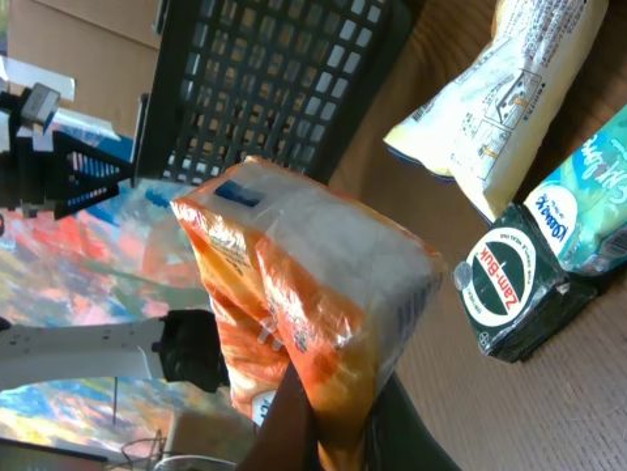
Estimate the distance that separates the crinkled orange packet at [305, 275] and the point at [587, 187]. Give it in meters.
0.165 meters.

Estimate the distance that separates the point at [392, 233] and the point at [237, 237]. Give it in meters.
0.031 meters.

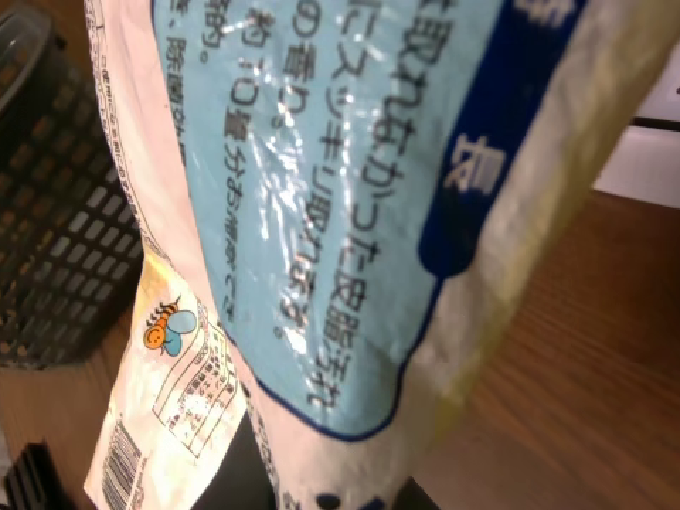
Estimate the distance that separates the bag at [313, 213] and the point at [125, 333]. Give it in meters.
0.627 meters.

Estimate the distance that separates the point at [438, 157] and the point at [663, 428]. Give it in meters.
0.343 meters.

